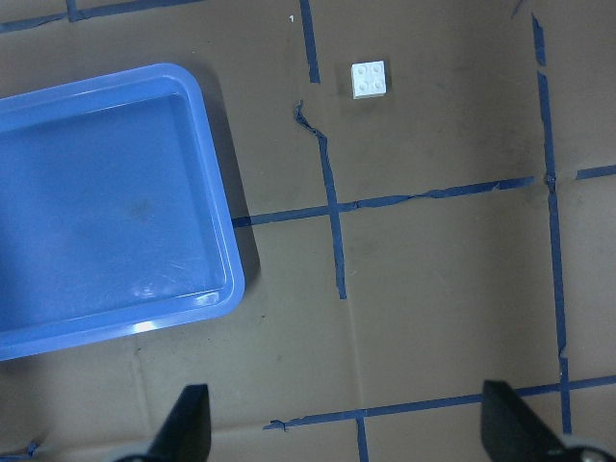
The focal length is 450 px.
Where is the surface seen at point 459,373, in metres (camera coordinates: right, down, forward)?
(0.171, 0.163, 0.512)

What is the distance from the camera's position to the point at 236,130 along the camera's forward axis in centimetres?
47.9

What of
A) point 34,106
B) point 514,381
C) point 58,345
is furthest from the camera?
point 514,381

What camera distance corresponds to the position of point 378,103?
0.475m

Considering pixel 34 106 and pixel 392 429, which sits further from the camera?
pixel 392 429

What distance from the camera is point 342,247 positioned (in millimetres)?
495

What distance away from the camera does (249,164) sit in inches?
19.05

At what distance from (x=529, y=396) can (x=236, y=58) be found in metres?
0.500

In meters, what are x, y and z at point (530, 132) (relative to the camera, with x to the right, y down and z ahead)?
(0.236, -0.105, 0.477)

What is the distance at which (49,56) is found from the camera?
47.3cm

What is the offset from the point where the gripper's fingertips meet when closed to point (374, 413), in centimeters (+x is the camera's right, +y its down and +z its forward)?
(6.3, 15.4, 35.9)

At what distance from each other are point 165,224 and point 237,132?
12.9 cm

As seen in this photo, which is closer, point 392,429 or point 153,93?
point 153,93

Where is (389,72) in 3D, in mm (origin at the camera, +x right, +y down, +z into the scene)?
(83, -167, 470)

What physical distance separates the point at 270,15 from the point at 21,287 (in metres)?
0.407

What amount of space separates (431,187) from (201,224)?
0.834ft

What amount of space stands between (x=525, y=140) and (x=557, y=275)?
0.155m

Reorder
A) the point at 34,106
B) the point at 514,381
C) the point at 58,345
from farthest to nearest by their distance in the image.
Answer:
the point at 514,381, the point at 58,345, the point at 34,106

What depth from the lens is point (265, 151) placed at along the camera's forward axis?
0.482 metres

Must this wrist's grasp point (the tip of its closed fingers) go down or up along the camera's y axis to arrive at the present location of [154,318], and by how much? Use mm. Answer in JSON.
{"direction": "down", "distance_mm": 35}

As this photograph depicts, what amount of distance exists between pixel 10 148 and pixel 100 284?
0.176 metres

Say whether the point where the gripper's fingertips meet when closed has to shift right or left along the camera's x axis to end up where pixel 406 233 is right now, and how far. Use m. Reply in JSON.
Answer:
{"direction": "right", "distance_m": 0.094}

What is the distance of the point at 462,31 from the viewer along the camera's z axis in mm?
465

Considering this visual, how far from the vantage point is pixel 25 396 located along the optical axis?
0.522 meters

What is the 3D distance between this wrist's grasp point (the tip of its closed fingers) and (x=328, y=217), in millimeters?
338

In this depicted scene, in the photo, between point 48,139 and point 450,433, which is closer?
point 48,139

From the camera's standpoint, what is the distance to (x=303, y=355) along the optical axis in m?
0.511
